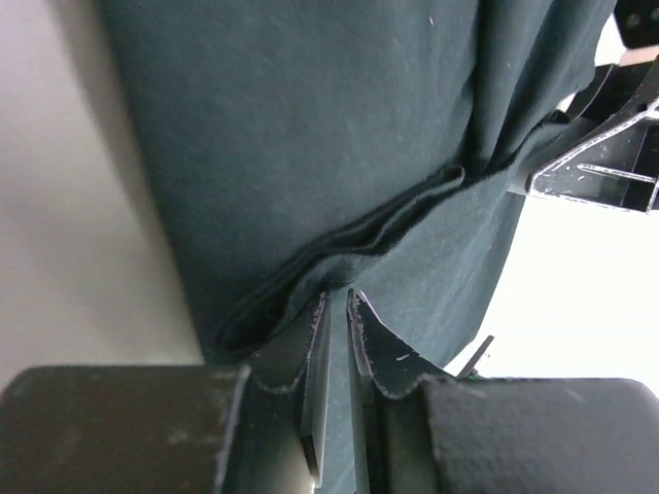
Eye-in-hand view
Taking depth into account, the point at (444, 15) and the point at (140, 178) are 4 inches apart.
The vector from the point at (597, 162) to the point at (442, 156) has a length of 5 inches.
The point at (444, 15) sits 5 inches from the camera.
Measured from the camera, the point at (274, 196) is 4 inches away.
